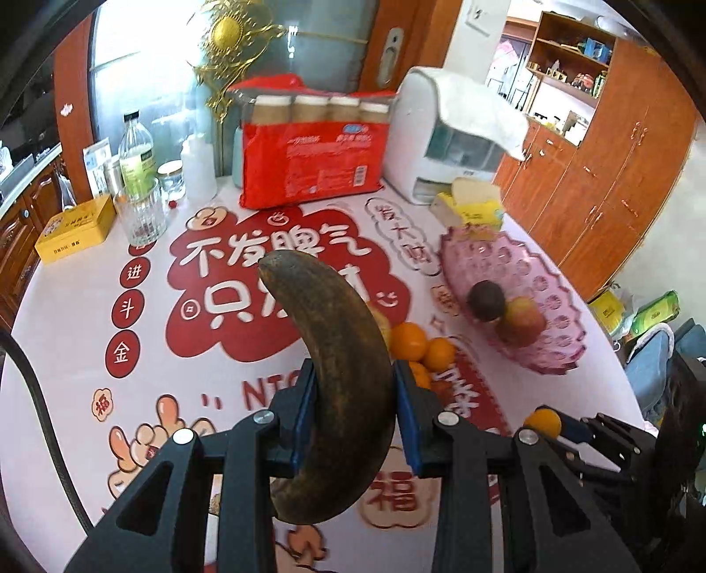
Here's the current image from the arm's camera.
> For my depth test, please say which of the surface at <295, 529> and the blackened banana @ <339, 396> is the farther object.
The surface at <295, 529>.
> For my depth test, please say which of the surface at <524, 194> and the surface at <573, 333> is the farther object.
The surface at <524, 194>.
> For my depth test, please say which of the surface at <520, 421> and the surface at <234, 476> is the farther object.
The surface at <520, 421>.
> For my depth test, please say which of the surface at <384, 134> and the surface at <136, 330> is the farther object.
The surface at <384, 134>.
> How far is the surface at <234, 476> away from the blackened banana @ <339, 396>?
2.0 in.
